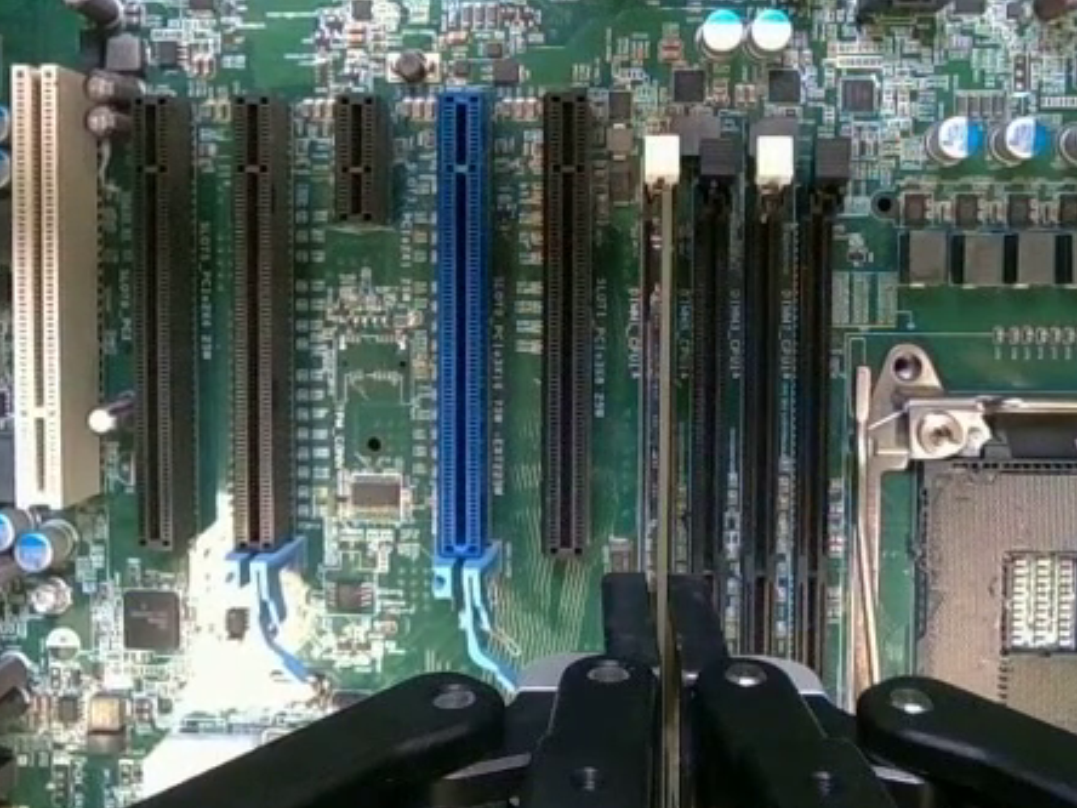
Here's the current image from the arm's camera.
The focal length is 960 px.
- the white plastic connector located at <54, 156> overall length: 0.085 m
